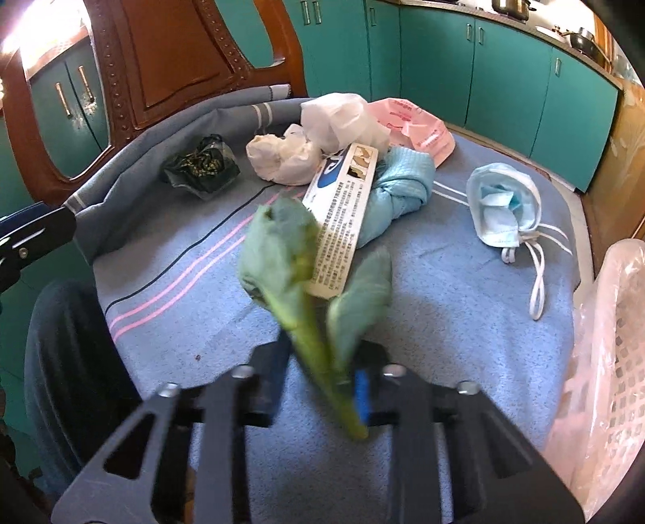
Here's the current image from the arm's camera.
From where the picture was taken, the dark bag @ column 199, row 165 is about 20.5 cm away.
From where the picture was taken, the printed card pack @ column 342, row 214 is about 14.7 cm away.
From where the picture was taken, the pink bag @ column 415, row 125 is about 20.4 cm away.
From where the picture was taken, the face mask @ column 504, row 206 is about 12.6 cm away.
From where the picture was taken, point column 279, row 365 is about 8.6 cm away.
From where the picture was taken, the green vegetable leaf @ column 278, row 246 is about 11.0 cm away.
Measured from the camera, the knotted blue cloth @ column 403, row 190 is 16.0 cm away.
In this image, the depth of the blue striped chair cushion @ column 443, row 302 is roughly 12.9 cm.
